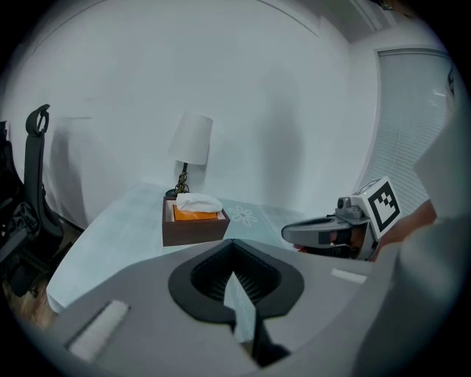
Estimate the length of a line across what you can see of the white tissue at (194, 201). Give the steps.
Physical size ≈ 13.6 cm
Edge pixels: (176, 201), (221, 203)
Apparent size = √((221 - 176)² + (203 - 201)²) = 45 px
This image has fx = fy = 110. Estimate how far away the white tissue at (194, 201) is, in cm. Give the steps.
Distance from the camera = focal length × physical size / apparent size = 110 × 13.6 / 45 = 33.2 cm
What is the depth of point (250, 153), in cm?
58.4
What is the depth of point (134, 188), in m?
0.43
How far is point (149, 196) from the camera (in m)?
0.42
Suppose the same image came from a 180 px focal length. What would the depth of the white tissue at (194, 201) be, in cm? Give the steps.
Distance from the camera = focal length × physical size / apparent size = 180 × 13.6 / 45 = 54.4 cm
